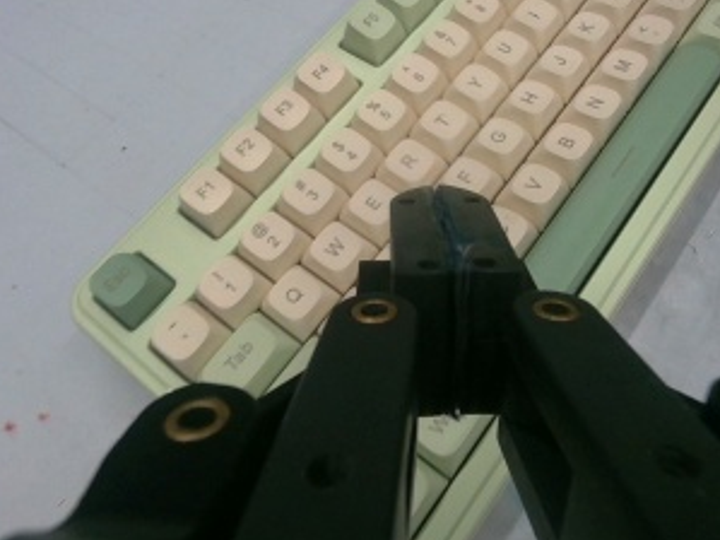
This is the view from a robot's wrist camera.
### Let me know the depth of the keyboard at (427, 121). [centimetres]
approx. 17.2 centimetres

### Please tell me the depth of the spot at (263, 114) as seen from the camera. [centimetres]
approx. 17.7 centimetres

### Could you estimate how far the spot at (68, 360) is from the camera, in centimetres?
approx. 20.1 centimetres

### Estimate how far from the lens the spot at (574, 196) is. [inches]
approx. 6.1 inches

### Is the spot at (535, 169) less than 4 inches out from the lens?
nope

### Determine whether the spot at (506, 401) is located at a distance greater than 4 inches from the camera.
nope

